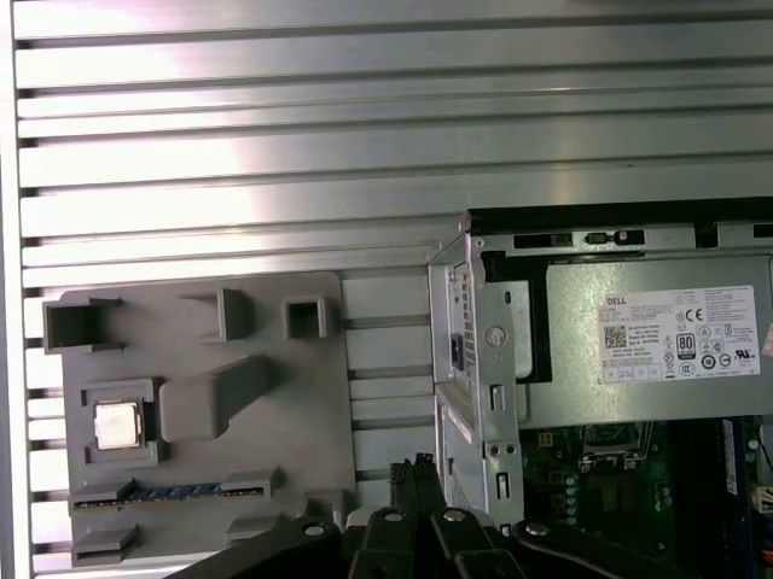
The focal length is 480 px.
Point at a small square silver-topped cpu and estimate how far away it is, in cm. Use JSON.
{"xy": [116, 419], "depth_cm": 35.1}
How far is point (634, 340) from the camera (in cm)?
22.4
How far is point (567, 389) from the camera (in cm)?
22.2
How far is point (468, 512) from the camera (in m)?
0.114
